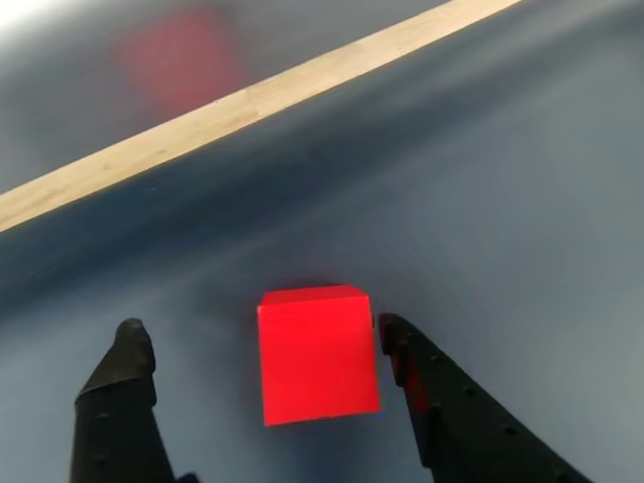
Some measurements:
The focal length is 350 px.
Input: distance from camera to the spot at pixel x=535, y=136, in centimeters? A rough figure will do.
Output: It's 14 centimeters away.
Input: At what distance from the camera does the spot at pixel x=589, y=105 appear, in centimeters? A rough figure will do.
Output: Somewhere near 14 centimeters.
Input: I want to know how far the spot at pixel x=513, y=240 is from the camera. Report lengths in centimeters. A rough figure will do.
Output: That's 14 centimeters.
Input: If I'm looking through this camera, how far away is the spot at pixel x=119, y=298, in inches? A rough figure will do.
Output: Approximately 5 inches.
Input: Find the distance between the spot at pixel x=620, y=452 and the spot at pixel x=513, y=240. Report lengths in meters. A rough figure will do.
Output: About 0.09 meters, straight-line.
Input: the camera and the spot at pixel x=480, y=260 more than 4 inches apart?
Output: Yes.
